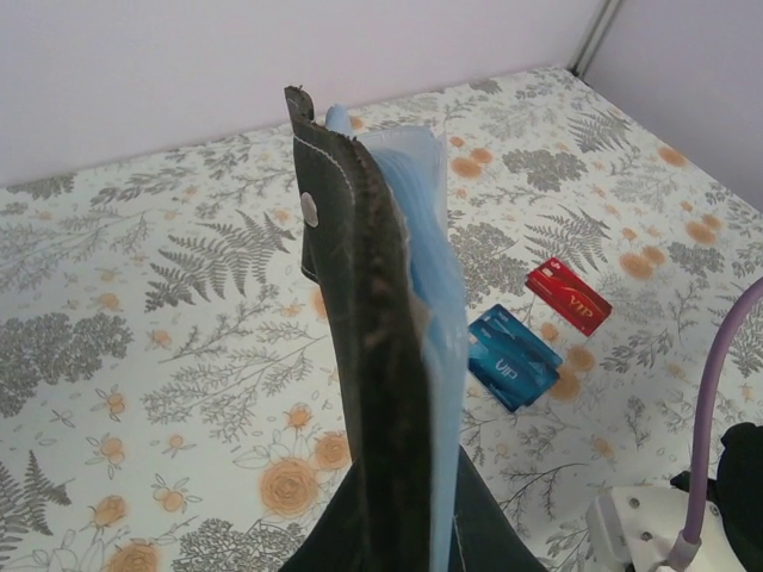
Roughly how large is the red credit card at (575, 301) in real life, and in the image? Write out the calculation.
Actual size ~ 8.8 cm
Edges: (538, 268), (601, 324)
Size in the image = sqrt((601 - 538)**2 + (324 - 268)**2) = 84 px
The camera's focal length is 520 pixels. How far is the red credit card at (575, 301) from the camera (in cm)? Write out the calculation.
Depth = focal length * actual size / size in the image = 520 * 8.8 / 84 = 54.5 cm
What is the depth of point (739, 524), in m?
0.23
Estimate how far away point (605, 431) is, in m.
0.46
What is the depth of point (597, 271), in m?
0.59
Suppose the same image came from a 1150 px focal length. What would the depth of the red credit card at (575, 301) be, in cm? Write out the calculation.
Depth = focal length * actual size / size in the image = 1150 * 8.8 / 84 = 120.5 cm
